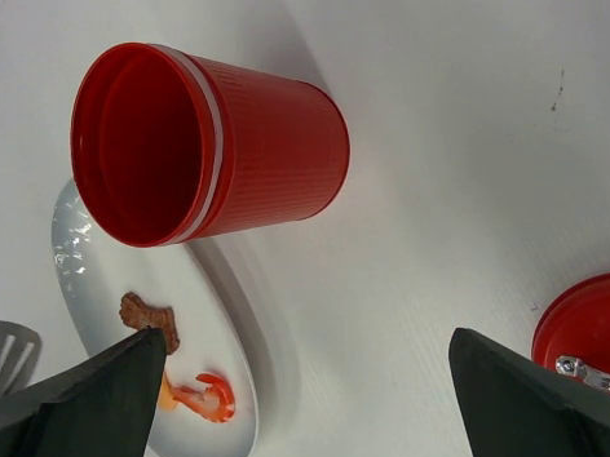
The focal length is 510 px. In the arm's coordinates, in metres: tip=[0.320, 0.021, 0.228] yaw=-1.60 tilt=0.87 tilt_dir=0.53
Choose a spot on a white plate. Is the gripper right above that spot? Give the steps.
White plate: at (97, 269)
Going straight down, the gripper lands at: (484, 255)
Error right in the picture ~ -0.384 m
Error up in the picture ~ -0.037 m
Picture right, in the arm's axes = (cos(yaw), sin(yaw)) = (cos(-1.60), sin(-1.60)) = (-0.029, -1.000)
Picture up, in the arm's axes = (-sin(yaw), cos(yaw)) = (1.000, -0.029)
Move = error right * picture right + error up * picture up = -0.384 * (-0.029, -1.000) + (-0.037) * (1.000, -0.029) = (-0.026, 0.385) m
Target = tip + move = (0.320, 0.021) + (-0.026, 0.385) = (0.294, 0.406) m
Distance to move = sqrt((-0.026)**2 + 0.385**2) = 0.386 m
Lined up (within 0.02 m)? 0.386 >= 0.02, so no
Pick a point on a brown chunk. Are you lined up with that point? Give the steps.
Brown chunk: at (138, 314)
Going straight down, the gripper lands at: (484, 255)
Error right in the picture ~ -0.322 m
Error up in the picture ~ -0.077 m
Picture right, in the arm's axes = (cos(yaw), sin(yaw)) = (cos(-1.60), sin(-1.60)) = (-0.029, -1.000)
Picture up, in the arm's axes = (-sin(yaw), cos(yaw)) = (1.000, -0.029)
Move = error right * picture right + error up * picture up = -0.322 * (-0.029, -1.000) + (-0.077) * (1.000, -0.029) = (-0.068, 0.324) m
Target = tip + move = (0.320, 0.021) + (-0.068, 0.324) = (0.252, 0.345) m
Distance to move = sqrt((-0.068)**2 + 0.324**2) = 0.331 m
Lined up (within 0.02 m)? 0.331 >= 0.02, so no
